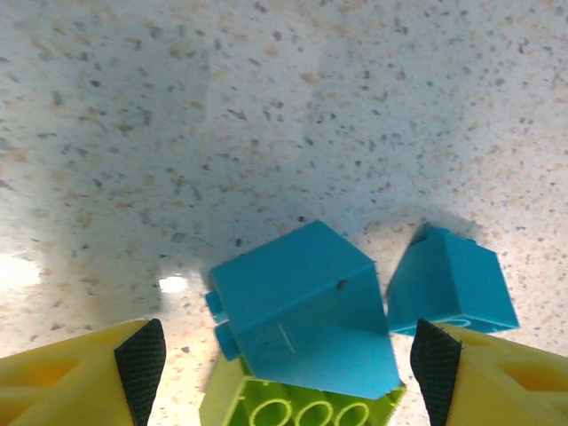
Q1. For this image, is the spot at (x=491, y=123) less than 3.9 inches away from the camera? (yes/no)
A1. no

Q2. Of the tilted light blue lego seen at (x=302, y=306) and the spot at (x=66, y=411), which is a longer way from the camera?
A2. the tilted light blue lego seen at (x=302, y=306)

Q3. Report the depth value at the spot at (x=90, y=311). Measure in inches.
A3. 3.8 inches

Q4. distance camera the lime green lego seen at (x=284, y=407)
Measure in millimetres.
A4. 105 millimetres

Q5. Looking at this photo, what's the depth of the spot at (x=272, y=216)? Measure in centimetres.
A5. 10.7 centimetres

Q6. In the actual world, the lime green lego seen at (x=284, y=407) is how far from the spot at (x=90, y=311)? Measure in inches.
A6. 2.5 inches

